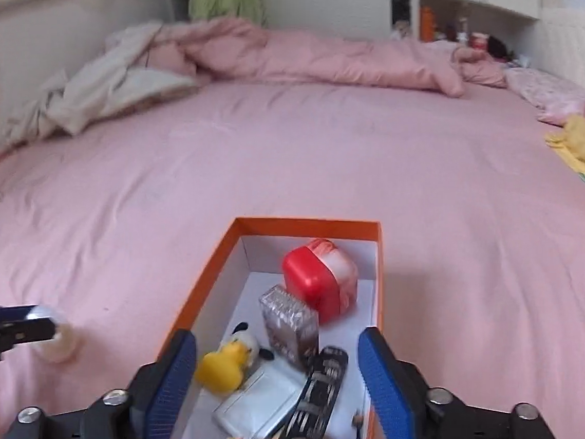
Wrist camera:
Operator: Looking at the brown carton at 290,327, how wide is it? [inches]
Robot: ~2.0 inches
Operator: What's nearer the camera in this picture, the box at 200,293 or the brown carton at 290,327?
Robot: the brown carton
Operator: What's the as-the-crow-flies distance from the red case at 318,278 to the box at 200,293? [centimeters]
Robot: ~8.7 centimeters
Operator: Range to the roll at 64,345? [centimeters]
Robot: ~23.1 centimeters
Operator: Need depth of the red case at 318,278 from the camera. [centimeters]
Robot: ~22.6 centimeters
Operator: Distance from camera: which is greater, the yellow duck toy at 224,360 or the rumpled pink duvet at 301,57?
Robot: the rumpled pink duvet
